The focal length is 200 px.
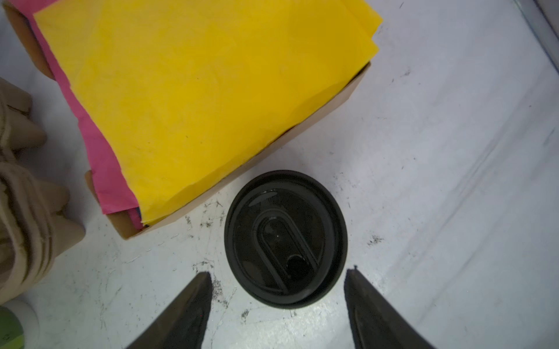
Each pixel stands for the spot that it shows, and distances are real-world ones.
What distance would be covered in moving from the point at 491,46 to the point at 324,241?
0.213m

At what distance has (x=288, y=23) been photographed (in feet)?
0.476

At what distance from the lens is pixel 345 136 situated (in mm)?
180

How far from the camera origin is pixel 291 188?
0.136 meters

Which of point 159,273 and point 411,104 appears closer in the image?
point 411,104

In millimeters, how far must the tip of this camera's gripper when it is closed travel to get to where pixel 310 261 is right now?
45

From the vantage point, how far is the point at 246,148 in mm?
145

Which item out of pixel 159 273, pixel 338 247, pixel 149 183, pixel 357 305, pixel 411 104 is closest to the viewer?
pixel 357 305

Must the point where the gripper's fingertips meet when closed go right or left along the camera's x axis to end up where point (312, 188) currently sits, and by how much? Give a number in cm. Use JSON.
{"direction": "right", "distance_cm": 2.7}

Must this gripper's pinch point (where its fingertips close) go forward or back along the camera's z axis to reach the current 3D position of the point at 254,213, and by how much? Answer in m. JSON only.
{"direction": "forward", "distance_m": 0.045}

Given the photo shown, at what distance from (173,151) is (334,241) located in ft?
0.438

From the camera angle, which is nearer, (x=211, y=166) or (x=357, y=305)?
(x=357, y=305)

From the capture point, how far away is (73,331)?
0.680ft

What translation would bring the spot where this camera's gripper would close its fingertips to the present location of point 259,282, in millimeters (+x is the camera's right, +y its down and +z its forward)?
(-10, 24, 43)

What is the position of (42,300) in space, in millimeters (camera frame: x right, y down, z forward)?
(-253, 134, 212)

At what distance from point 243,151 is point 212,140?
0.085 ft

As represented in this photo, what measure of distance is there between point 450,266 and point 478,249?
2.6cm

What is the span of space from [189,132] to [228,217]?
69 millimetres

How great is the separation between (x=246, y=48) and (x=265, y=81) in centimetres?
2.9

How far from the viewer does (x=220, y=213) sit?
19.1 cm

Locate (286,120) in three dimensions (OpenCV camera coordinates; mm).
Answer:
(8, -33, 141)

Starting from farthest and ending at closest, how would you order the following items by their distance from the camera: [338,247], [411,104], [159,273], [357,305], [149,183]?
[159,273] > [411,104] > [149,183] > [338,247] > [357,305]

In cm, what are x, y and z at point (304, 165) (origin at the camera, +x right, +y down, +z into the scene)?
(2.7, -0.4, 18.4)

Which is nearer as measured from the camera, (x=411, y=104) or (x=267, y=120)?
(x=267, y=120)

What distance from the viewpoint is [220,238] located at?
190 millimetres

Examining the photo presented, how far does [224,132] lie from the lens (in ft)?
0.487

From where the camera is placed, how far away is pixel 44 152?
21.3cm
